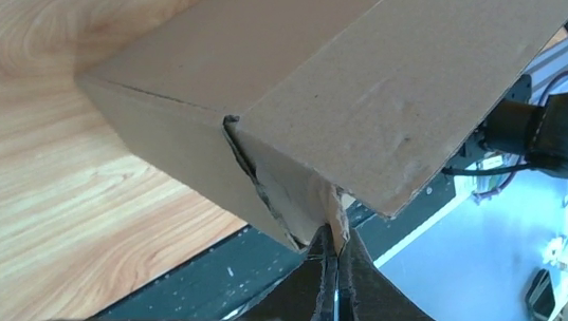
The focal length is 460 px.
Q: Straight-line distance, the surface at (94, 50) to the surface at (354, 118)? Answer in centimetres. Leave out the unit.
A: 21.2
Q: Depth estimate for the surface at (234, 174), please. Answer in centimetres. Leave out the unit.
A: 15.9
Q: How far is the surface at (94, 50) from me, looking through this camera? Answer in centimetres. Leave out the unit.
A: 28.8
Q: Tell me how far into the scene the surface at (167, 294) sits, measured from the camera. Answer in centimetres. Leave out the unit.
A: 34.8
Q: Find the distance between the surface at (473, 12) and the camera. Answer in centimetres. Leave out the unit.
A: 14.7
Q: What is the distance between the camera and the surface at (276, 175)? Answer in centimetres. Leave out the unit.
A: 13.8
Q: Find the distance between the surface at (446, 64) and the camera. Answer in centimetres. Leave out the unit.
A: 13.7
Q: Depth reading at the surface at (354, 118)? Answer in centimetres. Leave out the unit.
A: 13.0
